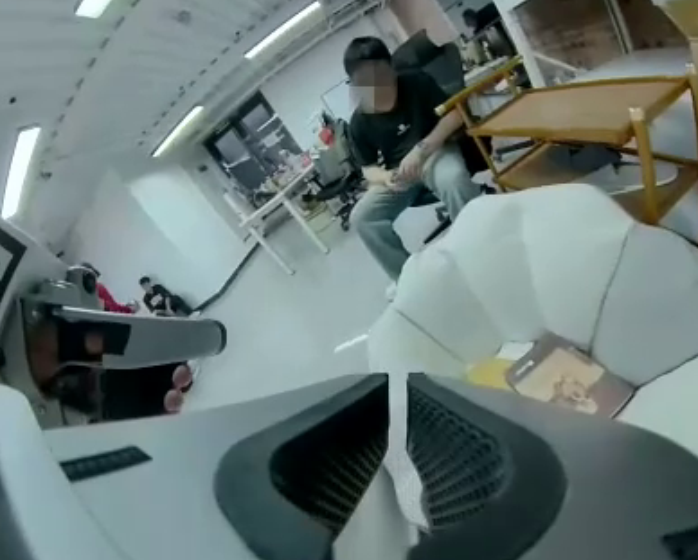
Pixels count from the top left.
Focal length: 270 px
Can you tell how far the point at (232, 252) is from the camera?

The point at (232, 252) sits about 5.08 m away.

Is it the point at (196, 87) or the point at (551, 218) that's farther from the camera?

That's the point at (196, 87).

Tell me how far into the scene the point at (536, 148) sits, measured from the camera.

That's 0.83 m.

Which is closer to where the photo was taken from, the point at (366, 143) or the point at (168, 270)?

The point at (366, 143) is closer.

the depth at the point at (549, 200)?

Roughly 0.43 m from the viewpoint.

